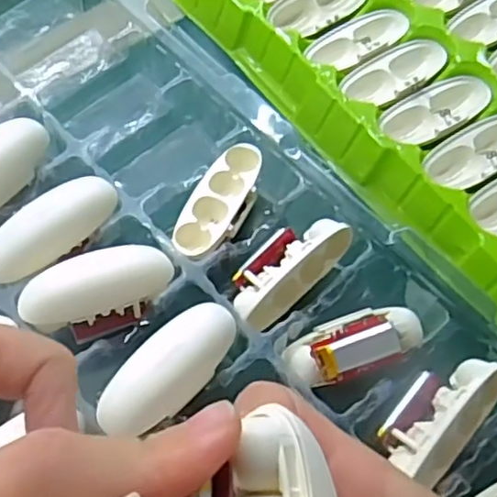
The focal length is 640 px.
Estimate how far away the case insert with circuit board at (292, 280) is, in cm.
28.8
